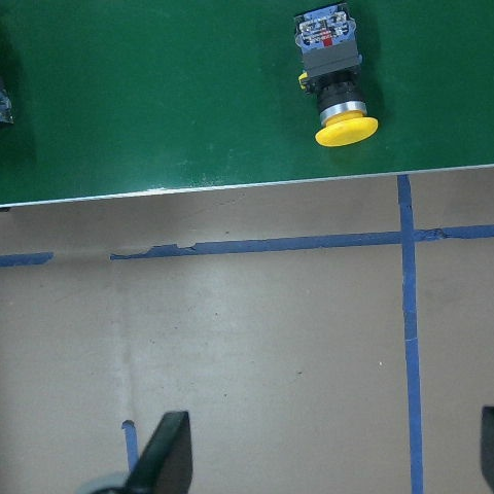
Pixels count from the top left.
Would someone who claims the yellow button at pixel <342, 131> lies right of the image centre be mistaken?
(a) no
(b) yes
(a)
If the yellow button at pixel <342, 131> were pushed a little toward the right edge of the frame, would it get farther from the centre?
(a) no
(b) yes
(b)
